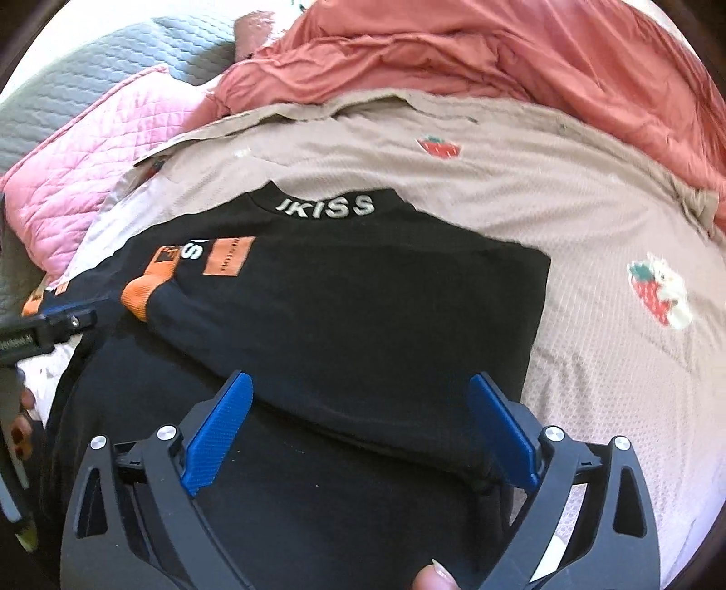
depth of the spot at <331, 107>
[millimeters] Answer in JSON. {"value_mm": 406}
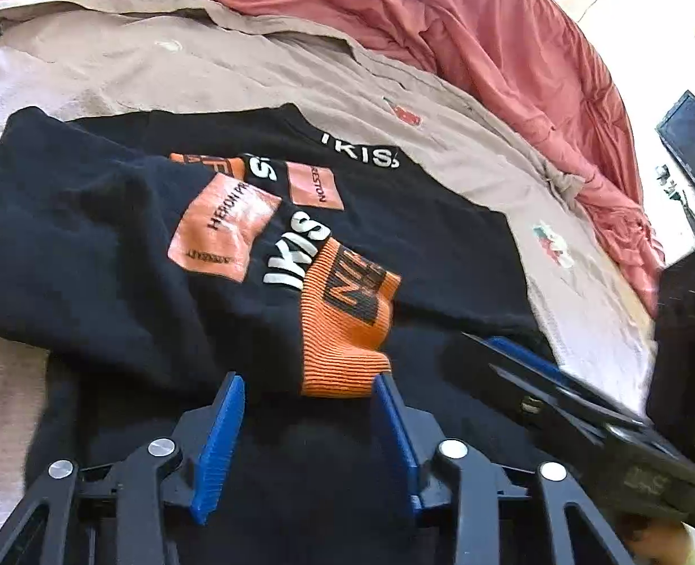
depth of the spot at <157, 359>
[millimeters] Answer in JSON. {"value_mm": 120}
